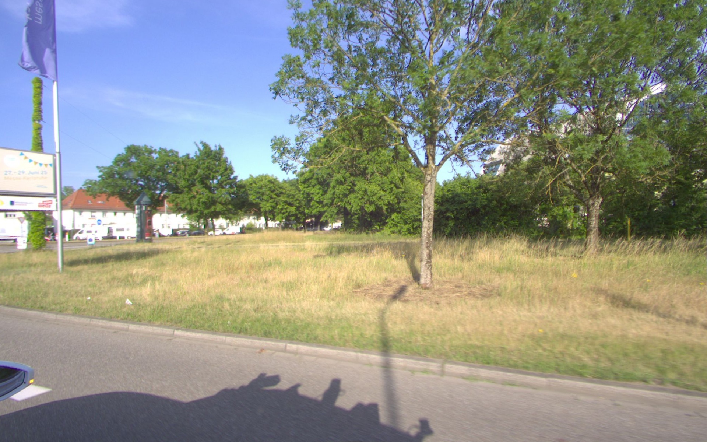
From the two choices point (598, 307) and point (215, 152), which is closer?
point (598, 307)

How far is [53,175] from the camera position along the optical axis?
13.9 metres

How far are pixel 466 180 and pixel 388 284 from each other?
2021cm

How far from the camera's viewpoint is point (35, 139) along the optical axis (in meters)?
25.3

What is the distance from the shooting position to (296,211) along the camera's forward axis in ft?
184

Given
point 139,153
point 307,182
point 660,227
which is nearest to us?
point 660,227

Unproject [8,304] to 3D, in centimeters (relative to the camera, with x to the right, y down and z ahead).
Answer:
(-724, 154, 758)

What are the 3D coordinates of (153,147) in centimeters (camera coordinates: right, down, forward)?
(-3142, -1203, 5672)

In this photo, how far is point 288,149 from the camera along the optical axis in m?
10.9

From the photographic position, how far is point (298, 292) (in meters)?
9.10

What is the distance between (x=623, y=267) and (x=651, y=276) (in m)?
1.30

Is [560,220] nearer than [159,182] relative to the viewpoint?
Yes

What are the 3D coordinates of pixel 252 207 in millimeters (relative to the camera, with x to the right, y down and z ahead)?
(-14466, -2803, 51666)

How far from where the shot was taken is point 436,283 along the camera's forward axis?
33.7 ft

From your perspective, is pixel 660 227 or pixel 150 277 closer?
pixel 150 277

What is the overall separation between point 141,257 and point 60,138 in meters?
7.06

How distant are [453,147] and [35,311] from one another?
32.1ft

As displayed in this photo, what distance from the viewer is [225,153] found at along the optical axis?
148 ft

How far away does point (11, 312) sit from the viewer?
23.9 ft

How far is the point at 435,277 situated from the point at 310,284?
401cm

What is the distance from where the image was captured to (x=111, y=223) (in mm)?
75839

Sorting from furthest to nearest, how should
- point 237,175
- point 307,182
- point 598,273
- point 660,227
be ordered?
point 237,175 → point 307,182 → point 660,227 → point 598,273

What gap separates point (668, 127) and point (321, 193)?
32068 millimetres
